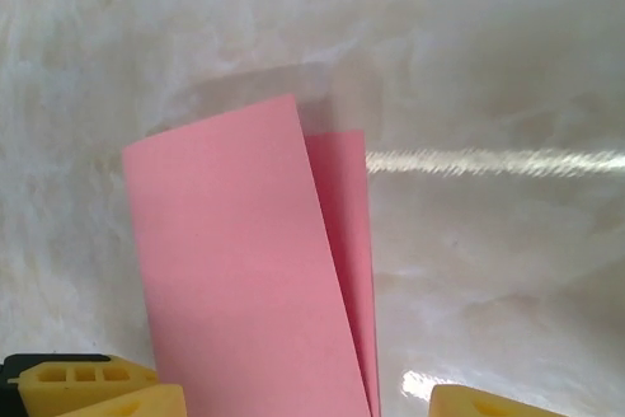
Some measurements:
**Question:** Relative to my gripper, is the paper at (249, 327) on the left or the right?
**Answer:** Going by the photo, left.

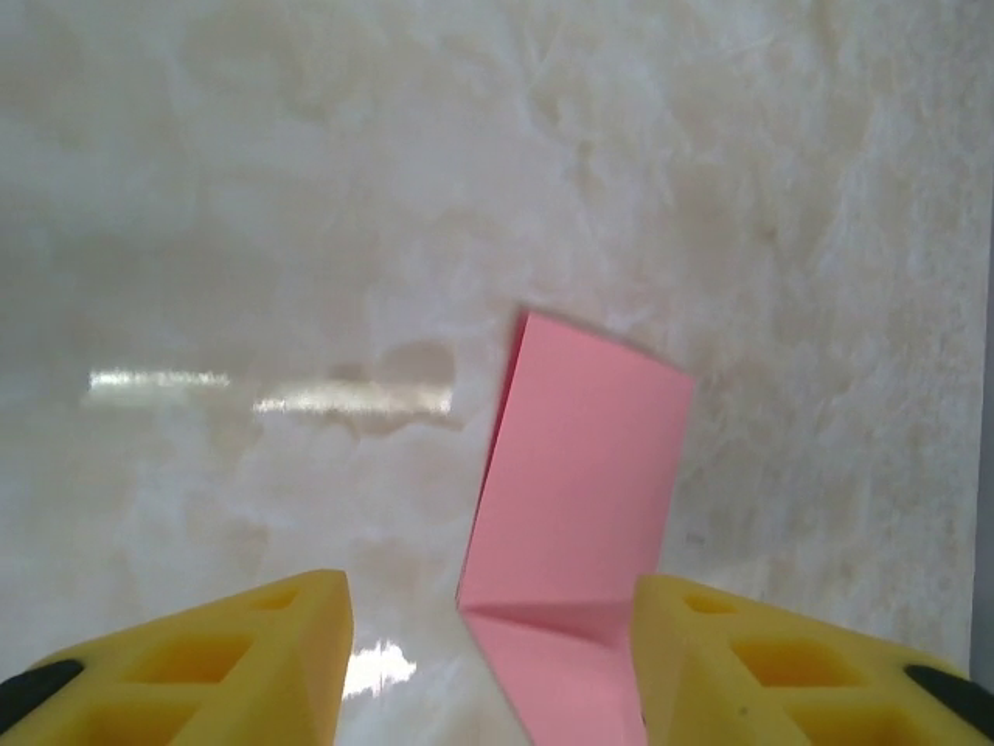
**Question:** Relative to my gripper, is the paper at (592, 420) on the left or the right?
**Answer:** Going by the photo, right.

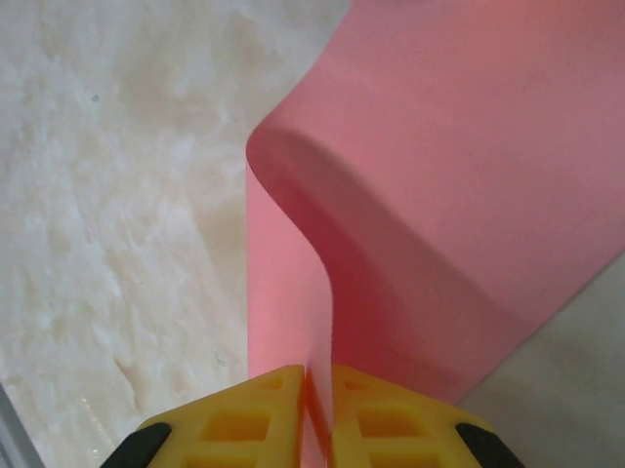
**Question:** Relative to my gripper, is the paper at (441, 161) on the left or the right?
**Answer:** Going by the photo, right.

